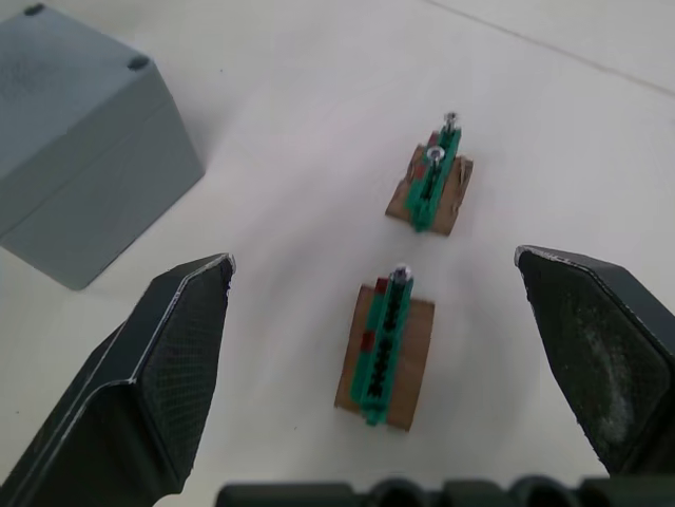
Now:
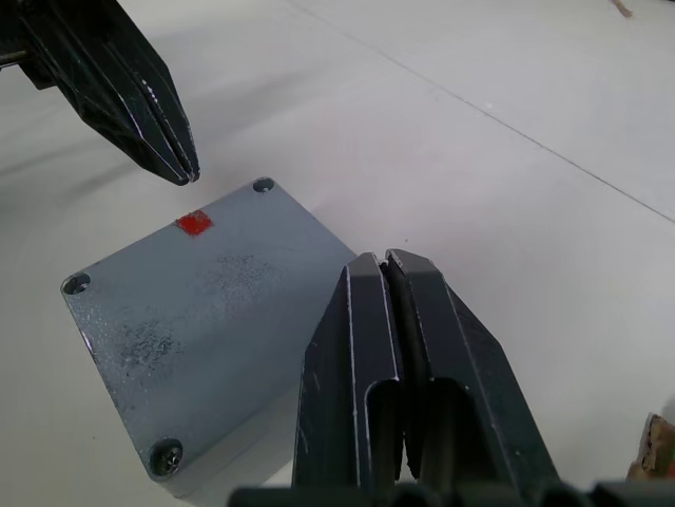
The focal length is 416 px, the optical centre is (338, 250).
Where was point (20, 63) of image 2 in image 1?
out of view
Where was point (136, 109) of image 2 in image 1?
out of view
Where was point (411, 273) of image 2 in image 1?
on the gripper
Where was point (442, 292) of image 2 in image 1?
on the gripper
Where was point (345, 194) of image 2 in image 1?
[185, 34]
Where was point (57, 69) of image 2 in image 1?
out of view
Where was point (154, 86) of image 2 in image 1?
out of view
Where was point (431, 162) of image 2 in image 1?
out of view
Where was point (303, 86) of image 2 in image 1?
out of view
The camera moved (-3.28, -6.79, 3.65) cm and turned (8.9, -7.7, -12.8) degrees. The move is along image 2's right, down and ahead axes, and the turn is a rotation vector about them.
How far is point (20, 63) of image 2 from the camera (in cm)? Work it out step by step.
Match in image 1: out of view, so can't triangulate
Depth ≈ 14.6 cm
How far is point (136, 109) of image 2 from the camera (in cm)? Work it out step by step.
Match in image 1: out of view, so can't triangulate
Depth ≈ 12.4 cm
